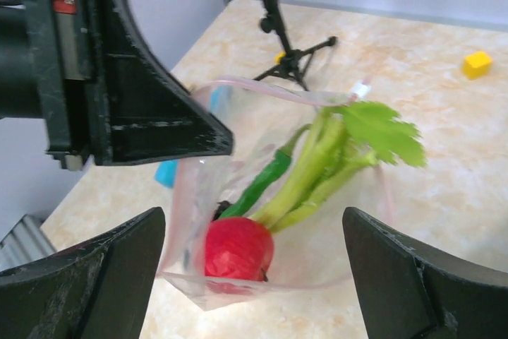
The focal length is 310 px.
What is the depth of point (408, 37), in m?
0.525
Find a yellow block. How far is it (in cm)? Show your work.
Position in the image: (477, 63)
Edges: (471, 53), (481, 75)
Size in pixels = sqrt((481 - 471)^2 + (75 - 53)^2) = 24 px
Actual size: about 3.5 cm
Distance = focal length * actual size / size in pixels = 310 * 3.5 / 24 = 45.2 cm
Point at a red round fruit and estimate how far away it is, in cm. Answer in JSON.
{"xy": [237, 248], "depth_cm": 28.7}
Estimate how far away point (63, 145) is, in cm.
15.4
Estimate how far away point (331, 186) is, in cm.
27.0
